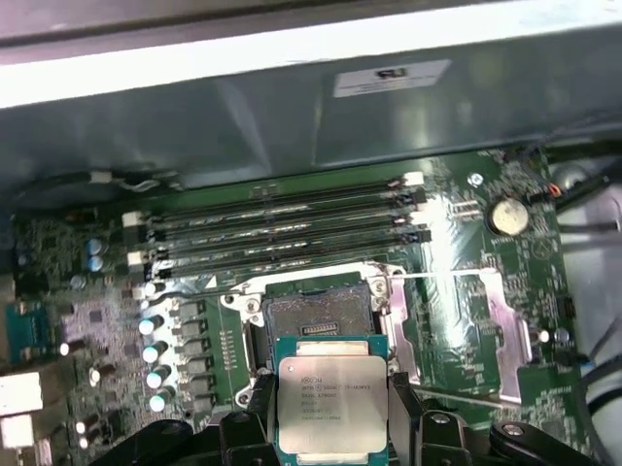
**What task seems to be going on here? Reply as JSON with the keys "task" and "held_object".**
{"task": "installing or removing a processor on a computer board", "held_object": "CPU"}

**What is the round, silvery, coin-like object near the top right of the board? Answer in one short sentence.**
It is a coin cell battery.

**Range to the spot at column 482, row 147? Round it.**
Roughly 22 centimeters.

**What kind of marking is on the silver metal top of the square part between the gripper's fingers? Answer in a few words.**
Several lines of small printed text

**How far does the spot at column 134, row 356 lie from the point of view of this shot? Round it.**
Its depth is about 21 centimeters.

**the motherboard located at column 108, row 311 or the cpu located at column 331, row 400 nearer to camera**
The cpu is closer to the camera.

